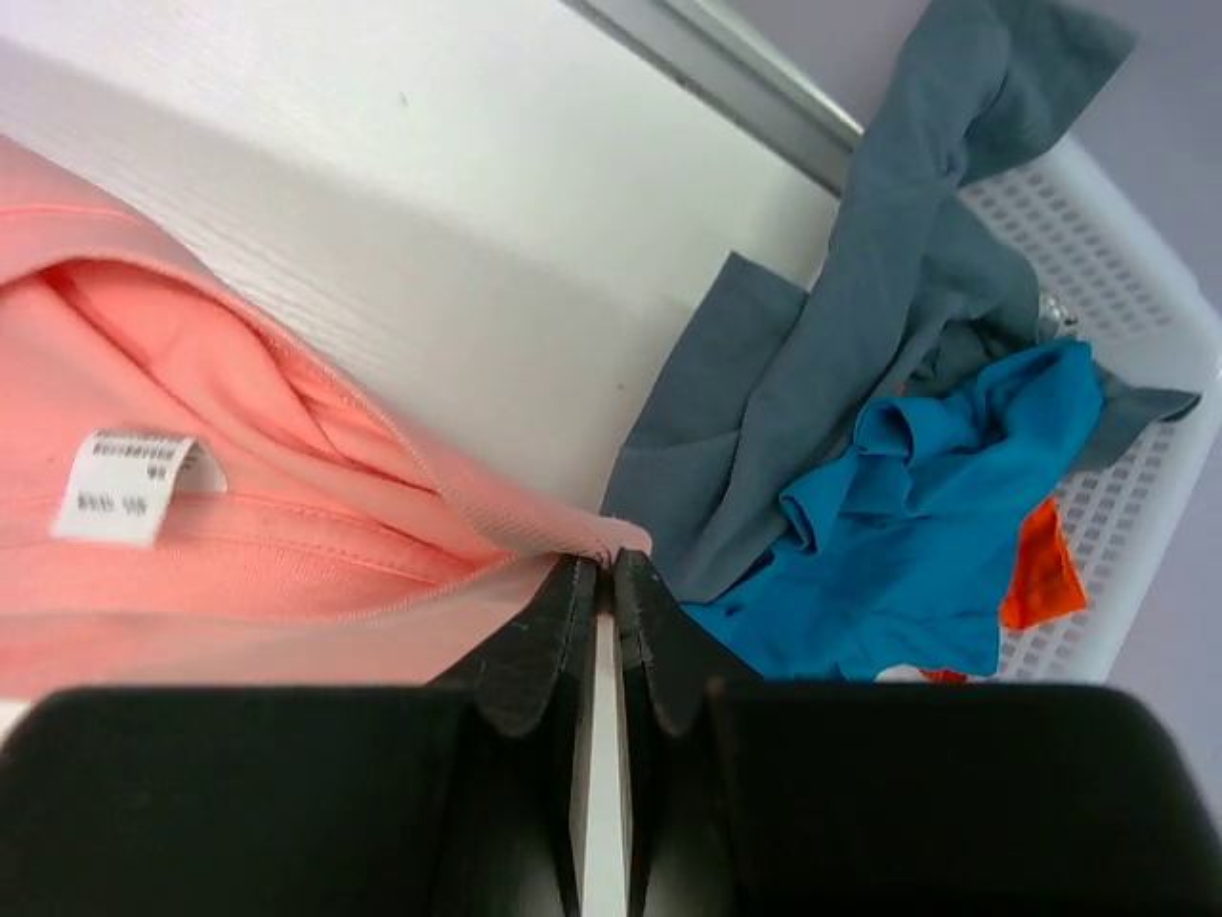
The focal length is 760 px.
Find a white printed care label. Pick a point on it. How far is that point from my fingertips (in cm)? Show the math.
Where the fingertips would meet: at (604, 561), depth ≈ 14.9 cm
White printed care label: at (125, 472), depth ≈ 25.4 cm
Forward = object depth - fingertip depth = 25.4 - 14.9 = 10.5 cm
Right of the fingertips ≈ -16.3 cm
Down from the fingertips ≈ -1.5 cm
Distance = sqrt(forward^2 + right^2 + down^2) = sqrt(10.5^2 + (-16.3)^2 + (-1.5)^2) = 19.4 cm
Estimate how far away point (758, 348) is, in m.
0.31
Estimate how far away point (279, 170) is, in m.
0.34
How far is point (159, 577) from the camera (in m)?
0.27
